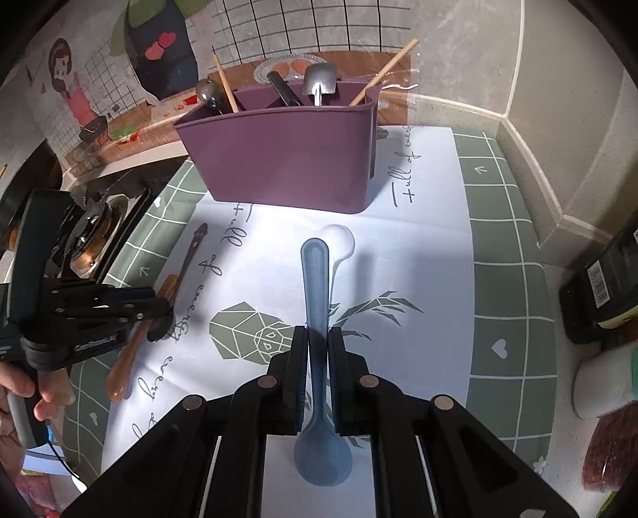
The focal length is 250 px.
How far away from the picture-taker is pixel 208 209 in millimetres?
260

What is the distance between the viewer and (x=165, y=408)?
0.152 metres

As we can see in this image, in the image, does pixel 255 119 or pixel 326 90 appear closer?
pixel 255 119

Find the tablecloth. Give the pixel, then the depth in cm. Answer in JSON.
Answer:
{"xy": [507, 287], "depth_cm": 15.9}

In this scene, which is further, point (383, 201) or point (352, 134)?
point (383, 201)

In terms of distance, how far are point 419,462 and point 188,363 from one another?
0.190m

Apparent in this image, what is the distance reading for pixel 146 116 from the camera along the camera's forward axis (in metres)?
0.354

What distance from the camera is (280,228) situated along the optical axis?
0.229m

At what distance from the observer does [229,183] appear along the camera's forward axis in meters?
0.232

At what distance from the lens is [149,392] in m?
0.158

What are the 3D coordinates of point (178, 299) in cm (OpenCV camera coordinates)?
(-13.4, 2.8, 20.7)

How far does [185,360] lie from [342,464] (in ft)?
0.485

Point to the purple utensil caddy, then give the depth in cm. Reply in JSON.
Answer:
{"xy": [287, 159], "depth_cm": 18.7}

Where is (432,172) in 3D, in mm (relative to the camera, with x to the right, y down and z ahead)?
(127, -110, 239)

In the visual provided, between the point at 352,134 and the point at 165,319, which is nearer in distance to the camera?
the point at 352,134

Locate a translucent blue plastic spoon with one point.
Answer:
[316,279]

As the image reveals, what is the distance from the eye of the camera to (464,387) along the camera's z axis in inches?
5.42

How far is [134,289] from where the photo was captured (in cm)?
18.8

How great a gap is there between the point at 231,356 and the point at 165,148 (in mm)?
465

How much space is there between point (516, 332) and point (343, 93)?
0.254 m
